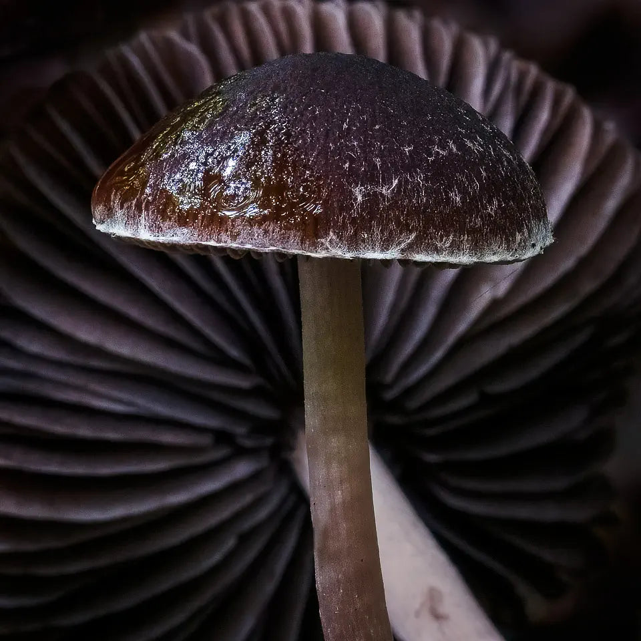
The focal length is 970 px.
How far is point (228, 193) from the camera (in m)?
0.044
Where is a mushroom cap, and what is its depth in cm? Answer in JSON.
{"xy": [326, 169], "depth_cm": 4.5}
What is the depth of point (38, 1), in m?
0.052
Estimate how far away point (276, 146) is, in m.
0.045
